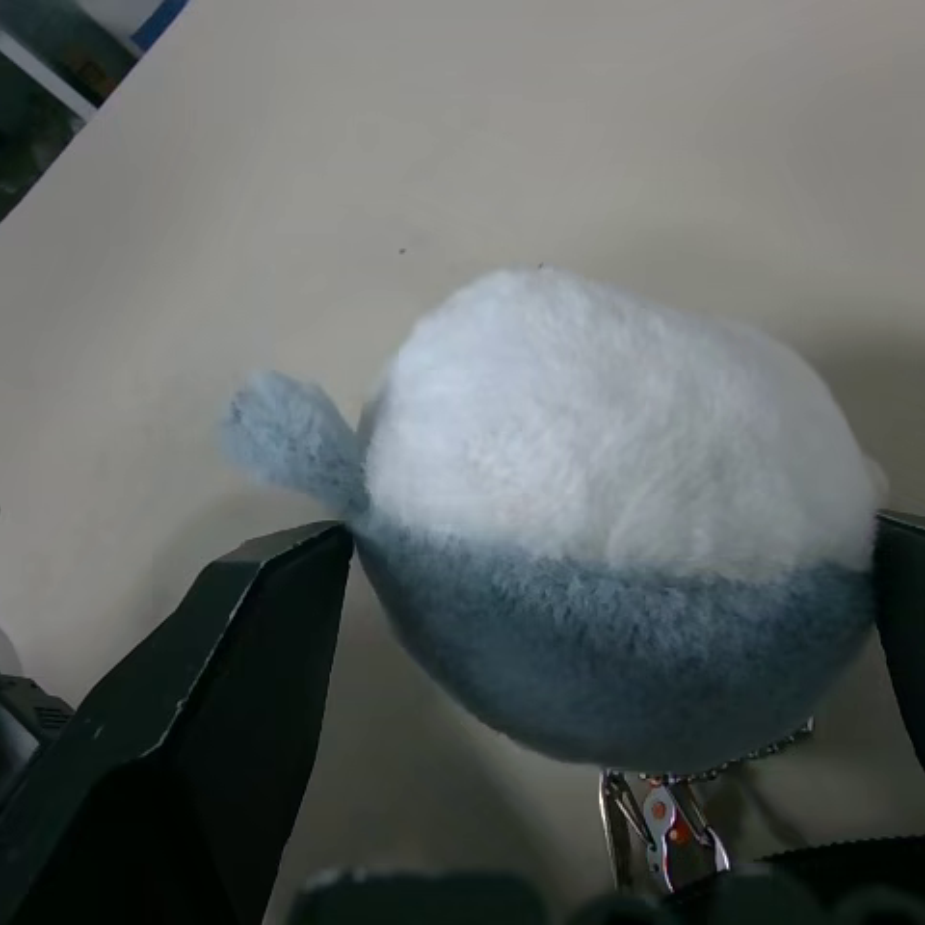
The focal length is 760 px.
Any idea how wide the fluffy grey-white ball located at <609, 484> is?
Somewhere near 6.6 centimetres.
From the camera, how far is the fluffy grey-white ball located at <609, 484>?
Somewhere near 8.3 centimetres.
